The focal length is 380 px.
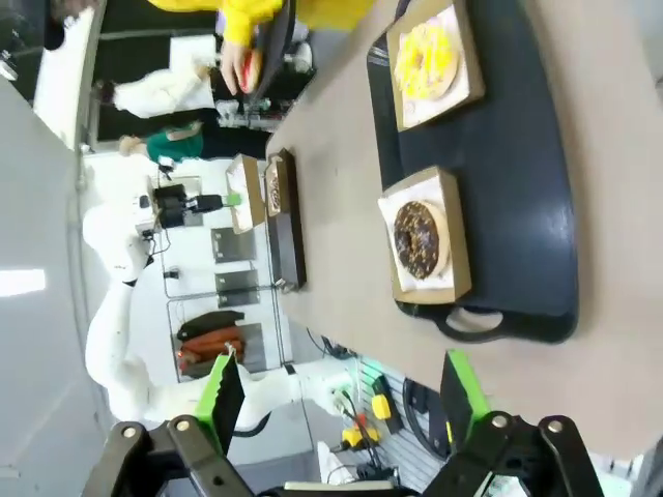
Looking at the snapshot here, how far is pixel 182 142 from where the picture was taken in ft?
8.741

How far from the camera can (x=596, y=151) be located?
0.794ft

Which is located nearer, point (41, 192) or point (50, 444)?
point (50, 444)

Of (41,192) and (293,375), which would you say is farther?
(41,192)

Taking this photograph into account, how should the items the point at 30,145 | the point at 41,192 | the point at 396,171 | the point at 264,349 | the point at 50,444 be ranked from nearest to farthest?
the point at 396,171 → the point at 50,444 → the point at 30,145 → the point at 41,192 → the point at 264,349

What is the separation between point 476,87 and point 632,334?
26.5 cm

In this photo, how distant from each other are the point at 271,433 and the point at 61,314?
2.916 m

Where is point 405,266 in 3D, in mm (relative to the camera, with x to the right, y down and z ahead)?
(91, 13, 463)

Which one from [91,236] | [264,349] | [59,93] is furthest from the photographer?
[264,349]

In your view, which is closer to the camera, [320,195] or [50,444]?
[320,195]

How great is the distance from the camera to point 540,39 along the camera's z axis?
0.266 m

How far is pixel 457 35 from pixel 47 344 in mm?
3563

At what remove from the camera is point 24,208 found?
232.6 centimetres

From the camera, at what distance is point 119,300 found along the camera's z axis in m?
0.788

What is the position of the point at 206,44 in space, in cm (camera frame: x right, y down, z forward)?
(-114.0, -192.5, 289.9)

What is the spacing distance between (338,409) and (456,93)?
0.972 meters

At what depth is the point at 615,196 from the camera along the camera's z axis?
0.758 feet

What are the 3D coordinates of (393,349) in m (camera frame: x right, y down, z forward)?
(0.097, 0.150, 0.587)

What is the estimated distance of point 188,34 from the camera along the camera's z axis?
12.330ft

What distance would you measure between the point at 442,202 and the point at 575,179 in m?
0.149

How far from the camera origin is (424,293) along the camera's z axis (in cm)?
43.5

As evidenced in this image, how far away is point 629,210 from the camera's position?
0.726 ft

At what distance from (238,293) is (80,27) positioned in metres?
3.834
